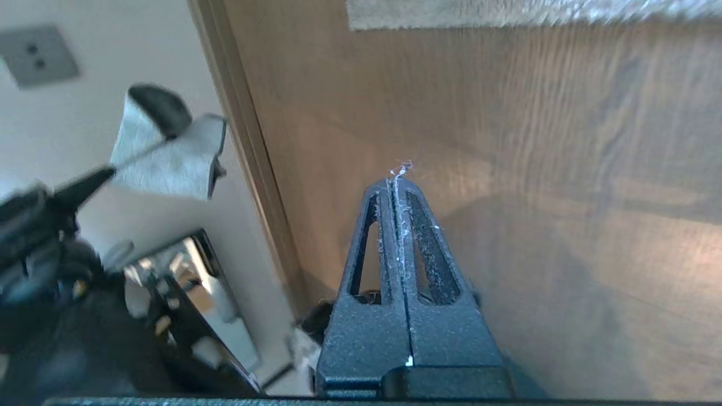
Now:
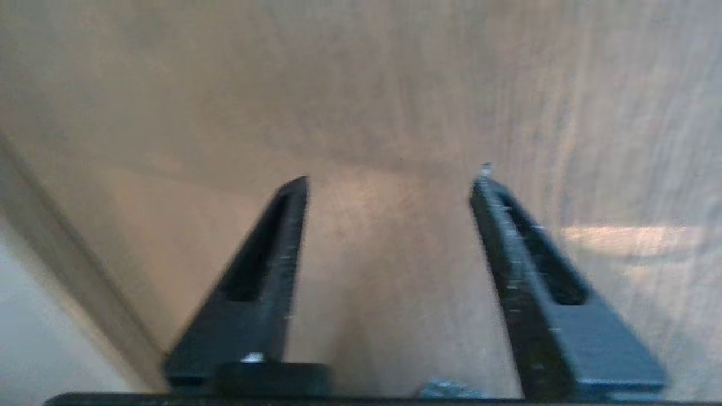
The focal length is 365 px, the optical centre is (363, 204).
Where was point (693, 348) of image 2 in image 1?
[580, 271]
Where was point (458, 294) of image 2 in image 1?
[472, 223]
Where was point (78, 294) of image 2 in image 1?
[259, 187]
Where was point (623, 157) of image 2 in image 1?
[548, 158]
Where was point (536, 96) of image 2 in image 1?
[514, 122]
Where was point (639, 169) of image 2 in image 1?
[555, 165]
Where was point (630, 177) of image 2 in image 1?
[551, 168]
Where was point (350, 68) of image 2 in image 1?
[438, 91]
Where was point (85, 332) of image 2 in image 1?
[256, 211]
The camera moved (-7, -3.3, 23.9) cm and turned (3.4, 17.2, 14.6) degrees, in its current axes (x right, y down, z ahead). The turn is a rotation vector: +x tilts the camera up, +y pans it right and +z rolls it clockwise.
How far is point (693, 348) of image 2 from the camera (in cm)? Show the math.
Match in image 1: (580, 271)
Lens distortion: small
Corrected for the turn = (580, 271) rotated by (-3.4, -17.2, -14.6) degrees = (464, 246)
Shift in x = 464 - 693 = -229 px
Pixels from centre = 464 - 363 = 101 px
Depth = (focal length * move right - pixels from centre * move ahead) / shift = (365 * (-7) - 101 * 23.9) / (-229) = (-2555 - 2413.9) / (-229) = -4968.9 / (-229) = 21.7 cm
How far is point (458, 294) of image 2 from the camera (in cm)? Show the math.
Match in image 1: (472, 223)
Lens distortion: small
Corrected for the turn = (472, 223) rotated by (-3.4, -17.2, -14.6) degrees = (365, 230)
Shift in x = 365 - 458 = -93 px
Pixels from centre = 365 - 363 = 2 px
Depth = (focal length * move right - pixels from centre * move ahead) / shift = (365 * (-7) - 2 * 23.9) / (-93) = (-2555 - 47.8) / (-93) = -2602.8 / (-93) = 28.0 cm
